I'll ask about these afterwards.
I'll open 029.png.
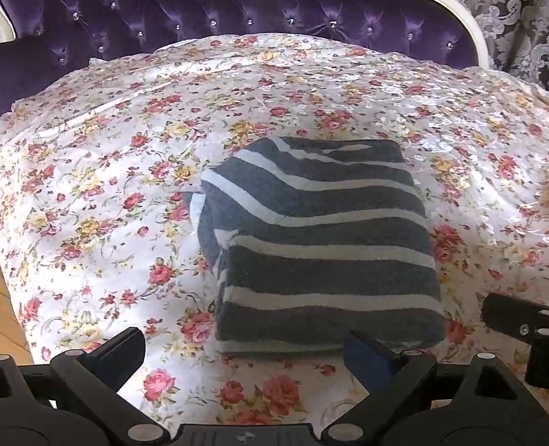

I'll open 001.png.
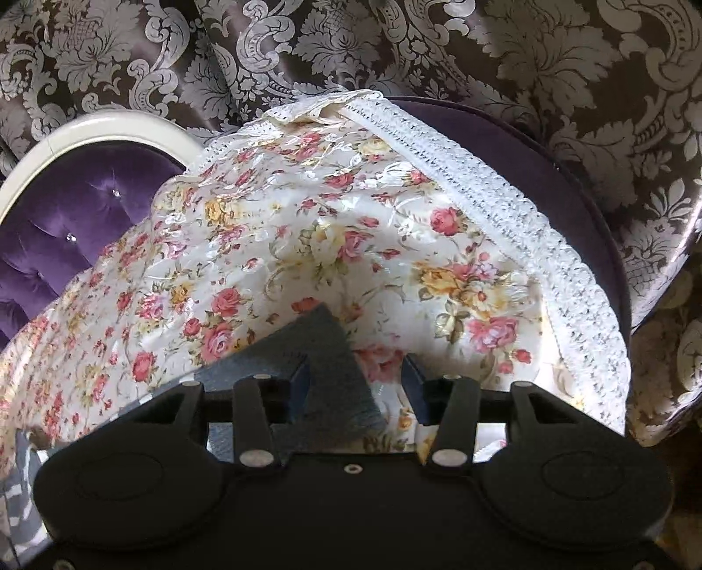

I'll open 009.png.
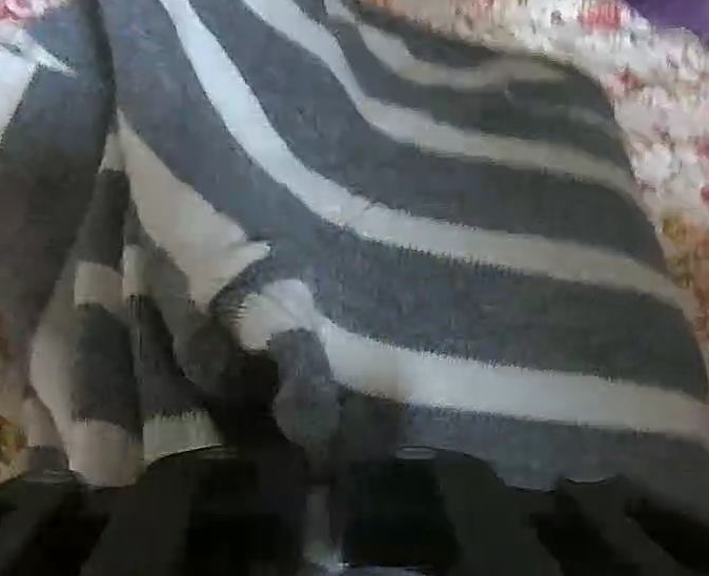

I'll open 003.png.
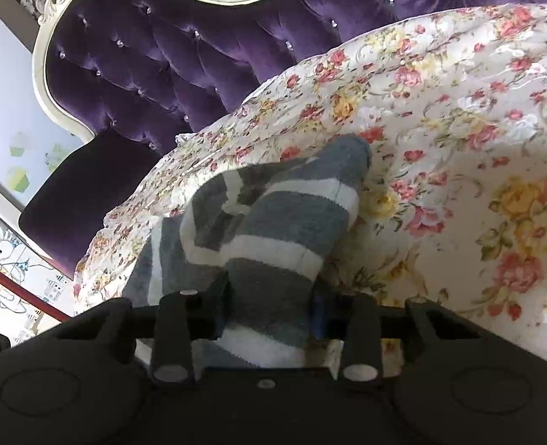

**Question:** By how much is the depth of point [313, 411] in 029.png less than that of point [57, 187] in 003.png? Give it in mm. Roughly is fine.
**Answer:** 418 mm.

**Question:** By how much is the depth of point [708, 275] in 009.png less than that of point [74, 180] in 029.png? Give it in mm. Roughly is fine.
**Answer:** 55 mm.

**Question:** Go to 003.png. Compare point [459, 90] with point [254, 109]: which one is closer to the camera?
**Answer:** Point [459, 90].

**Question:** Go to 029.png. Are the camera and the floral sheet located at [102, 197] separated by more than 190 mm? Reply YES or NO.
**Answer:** YES.

